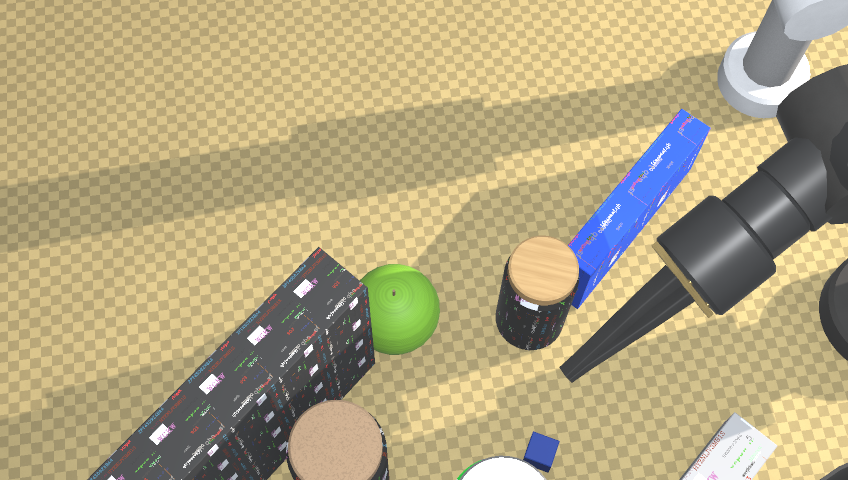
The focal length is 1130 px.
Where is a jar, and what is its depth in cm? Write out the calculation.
Position in the image: (536, 292)
Endpoints: (502, 281), (570, 304)
Size in pixels = sqrt((570 - 502)^2 + (304 - 281)^2) = 72 px
True size ≈ 6.2 cm
Depth = focal length * true size / size in pixels = 1130 * 6.2 / 72 = 97.3 cm
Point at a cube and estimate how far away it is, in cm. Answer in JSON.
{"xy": [541, 451], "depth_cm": 101.6}
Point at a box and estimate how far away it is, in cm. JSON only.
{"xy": [636, 200], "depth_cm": 104.5}
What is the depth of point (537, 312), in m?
0.978
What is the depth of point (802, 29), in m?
1.040
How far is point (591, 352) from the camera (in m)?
0.946
